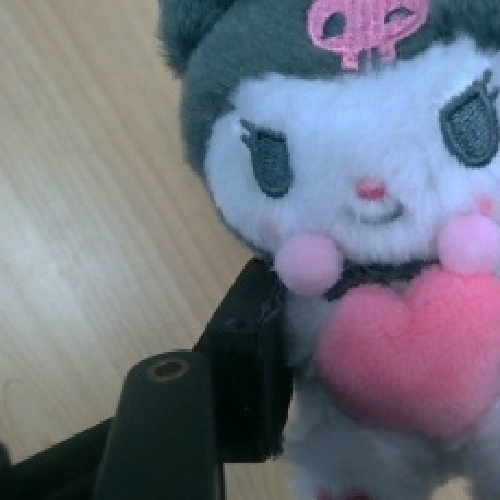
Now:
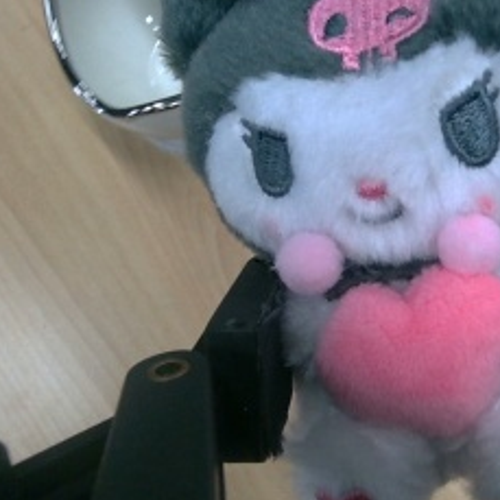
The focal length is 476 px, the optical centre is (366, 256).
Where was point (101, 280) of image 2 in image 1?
[154, 109]
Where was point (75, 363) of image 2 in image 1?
[120, 197]
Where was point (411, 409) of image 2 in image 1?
moved
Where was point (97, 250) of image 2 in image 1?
[151, 74]
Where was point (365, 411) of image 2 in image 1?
moved
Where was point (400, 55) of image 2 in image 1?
moved
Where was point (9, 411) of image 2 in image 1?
[47, 241]
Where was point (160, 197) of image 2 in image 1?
hidden
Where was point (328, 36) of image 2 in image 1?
moved
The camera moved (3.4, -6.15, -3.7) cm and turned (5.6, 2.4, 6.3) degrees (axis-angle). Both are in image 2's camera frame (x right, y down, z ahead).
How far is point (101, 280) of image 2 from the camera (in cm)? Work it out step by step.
In image 1: (154, 109)
Lens distortion: small
Without the rotation = (154, 109) rotated by (-5.6, -2.4, -6.3) degrees = (122, 181)
Shift in y = 181 − 280 = -99 px
Pixels from centre = 181 − 256 = -75 px
Depth = (focal length × move down − pixels from centre × move ahead) ÷ shift = (476 × (-6.15) − (-75) × (-3.7)) ÷ (-99) = (-2927.4 − 277.5) ÷ (-99) = -3204.9 ÷ (-99) = 32.4 cm
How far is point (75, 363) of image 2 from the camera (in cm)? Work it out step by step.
In image 1: (120, 197)
Lens distortion: small
Without the rotation = (120, 197) rotated by (-5.6, -2.4, -6.3) degrees = (93, 272)
Shift in y = 272 − 363 = -91 px
Pixels from centre = 272 − 256 = 16 px
Depth = (focal length × move down − pixels from centre × move ahead) ÷ shift = (476 × (-6.15) − 16 × (-3.7)) ÷ (-91) = (-2927.4 − (-59.2)) ÷ (-91) = -2868.2 ÷ (-91) = 31.5 cm
